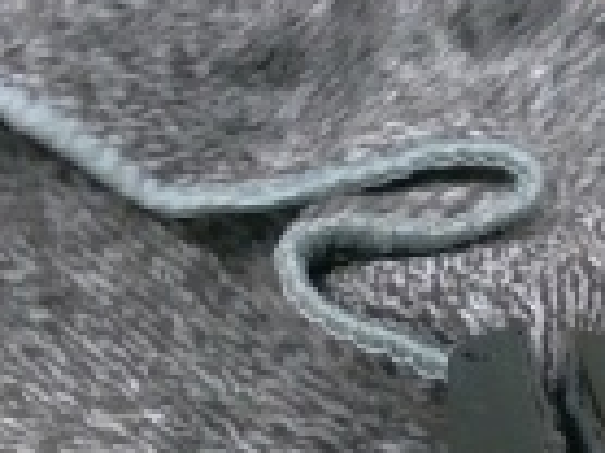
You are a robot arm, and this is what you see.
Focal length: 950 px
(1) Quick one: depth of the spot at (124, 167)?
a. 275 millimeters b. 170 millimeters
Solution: b
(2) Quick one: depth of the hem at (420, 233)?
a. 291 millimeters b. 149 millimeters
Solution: b
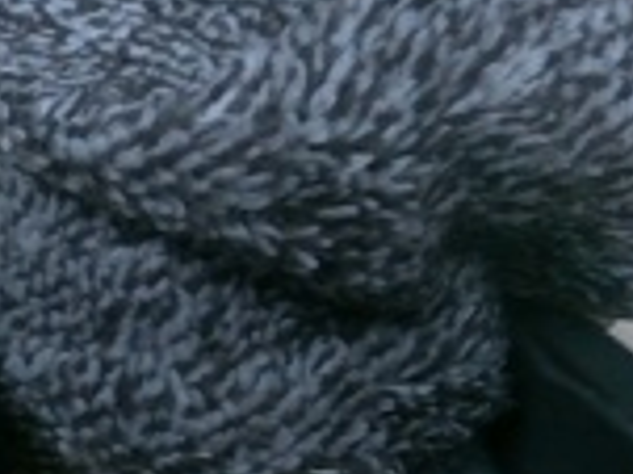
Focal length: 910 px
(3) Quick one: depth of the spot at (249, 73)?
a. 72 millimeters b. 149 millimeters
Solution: a
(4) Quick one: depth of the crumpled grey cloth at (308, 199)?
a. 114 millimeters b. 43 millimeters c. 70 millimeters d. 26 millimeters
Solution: c
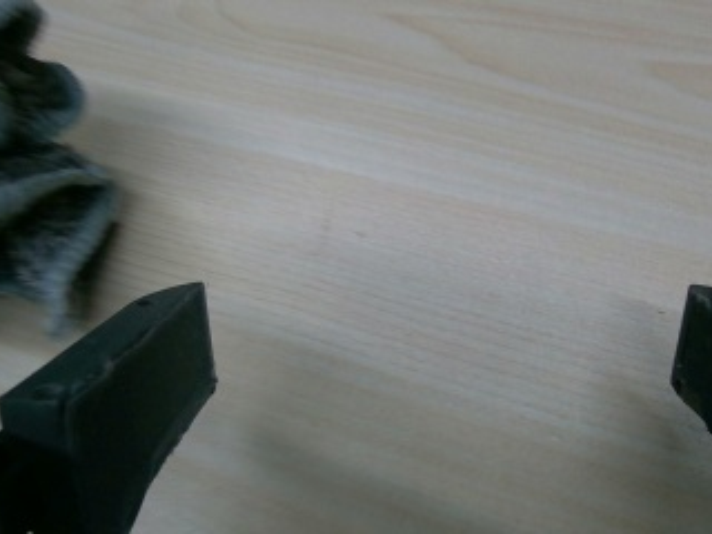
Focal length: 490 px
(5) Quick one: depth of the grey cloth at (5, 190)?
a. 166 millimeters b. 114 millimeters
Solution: b
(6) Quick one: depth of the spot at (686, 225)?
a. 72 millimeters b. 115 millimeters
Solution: b
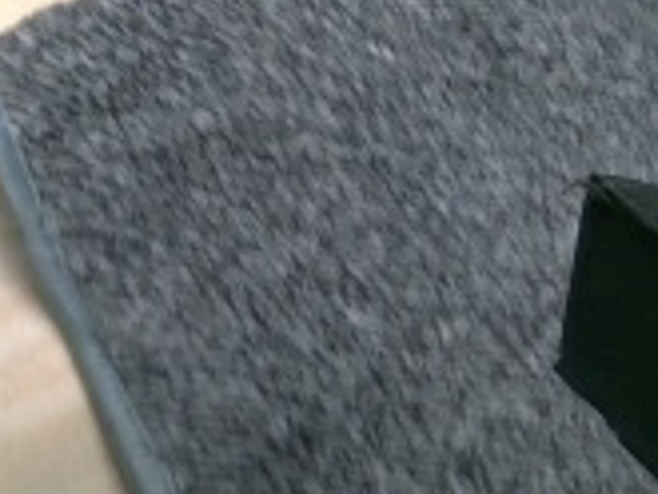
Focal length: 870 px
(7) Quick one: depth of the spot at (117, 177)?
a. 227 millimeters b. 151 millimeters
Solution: b
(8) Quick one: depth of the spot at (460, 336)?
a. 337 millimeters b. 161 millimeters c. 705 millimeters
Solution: b
